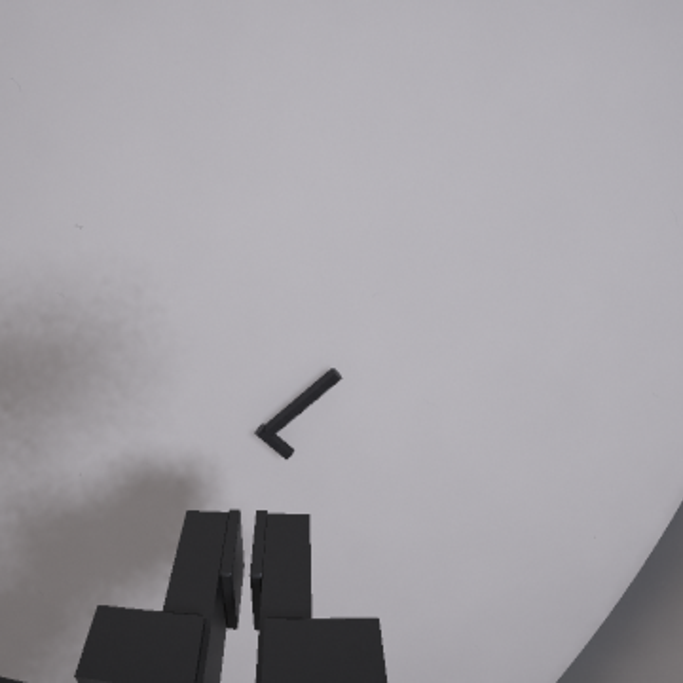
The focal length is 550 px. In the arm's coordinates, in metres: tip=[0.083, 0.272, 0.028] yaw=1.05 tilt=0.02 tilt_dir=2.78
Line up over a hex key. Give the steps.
Hex key: at (293, 412)
Where the gripper would land: (266, 404)
Gap right in the picture: about 0.009 m
Gap up in the picture: about 0.001 m
Picture right, in the arm's axes = (cos(yaw), sin(yaw)) = (cos(1.05), sin(1.05)) = (0.498, 0.867)
Picture up, in the arm's axes = (-sin(yaw), cos(yaw)) = (-0.867, 0.498)
Move = gap right * picture right + gap up * picture up = 0.009 * (0.498, 0.867) + 0.001 * (-0.867, 0.498) = (0.004, 0.008) m
Target = tip + move = (0.083, 0.272) + (0.004, 0.008) = (0.087, 0.280) m
Distance to move = sqrt(0.004^2 + 0.008^2) = 0.009 m
Lined up before moving (within 0.02 m)? 0.009 < 0.02, so yes
